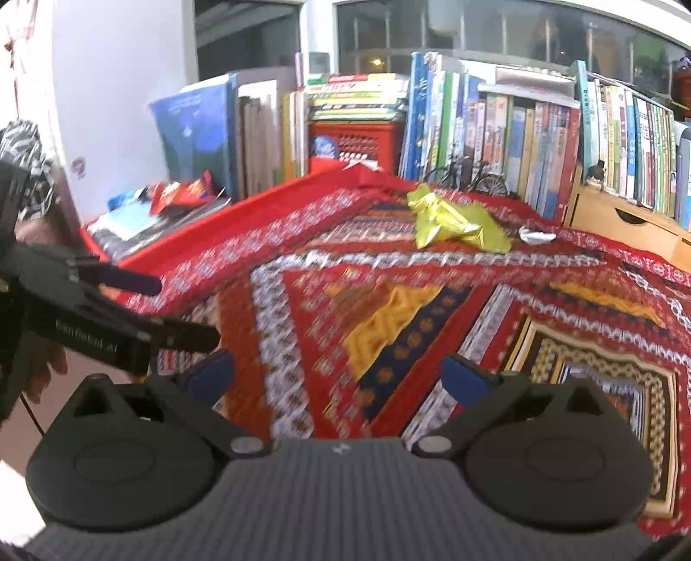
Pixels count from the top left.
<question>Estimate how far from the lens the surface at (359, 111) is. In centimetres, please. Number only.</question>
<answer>61.6</answer>
